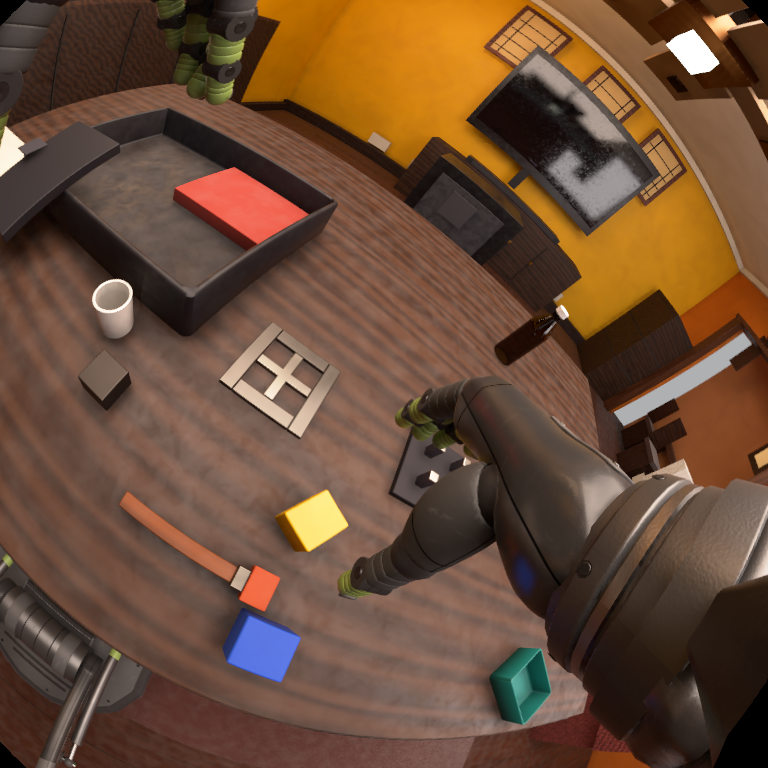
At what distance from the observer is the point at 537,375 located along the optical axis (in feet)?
2.974

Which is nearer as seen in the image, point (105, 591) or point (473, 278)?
point (105, 591)

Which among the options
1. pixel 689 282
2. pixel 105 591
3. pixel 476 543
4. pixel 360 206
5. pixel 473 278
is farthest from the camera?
pixel 689 282

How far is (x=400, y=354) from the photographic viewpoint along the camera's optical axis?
0.594 metres

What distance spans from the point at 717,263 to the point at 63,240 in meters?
5.488

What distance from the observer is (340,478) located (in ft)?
1.348

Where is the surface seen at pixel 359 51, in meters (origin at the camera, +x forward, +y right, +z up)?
(2.192, -0.283, 3.844)

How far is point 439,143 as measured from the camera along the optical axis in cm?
248.6

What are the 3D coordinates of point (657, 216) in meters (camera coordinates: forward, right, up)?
(2.387, 3.266, 2.000)

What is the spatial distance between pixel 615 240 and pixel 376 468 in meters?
4.159

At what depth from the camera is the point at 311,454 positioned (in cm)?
40.5

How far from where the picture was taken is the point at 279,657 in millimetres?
217

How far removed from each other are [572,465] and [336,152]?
3733 mm

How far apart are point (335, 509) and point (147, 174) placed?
75.0 cm

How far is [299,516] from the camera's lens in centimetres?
30.9

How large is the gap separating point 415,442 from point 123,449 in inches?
16.27

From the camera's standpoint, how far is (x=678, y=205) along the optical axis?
7.044ft

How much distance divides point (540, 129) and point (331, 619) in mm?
3858

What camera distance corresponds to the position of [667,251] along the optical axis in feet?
8.487

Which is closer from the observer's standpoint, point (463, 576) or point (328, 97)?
point (463, 576)

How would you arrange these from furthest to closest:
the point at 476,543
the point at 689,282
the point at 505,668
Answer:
the point at 689,282, the point at 505,668, the point at 476,543

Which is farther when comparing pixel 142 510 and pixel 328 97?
pixel 328 97

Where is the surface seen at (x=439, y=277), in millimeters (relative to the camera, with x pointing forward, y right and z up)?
(840, 155, 297)
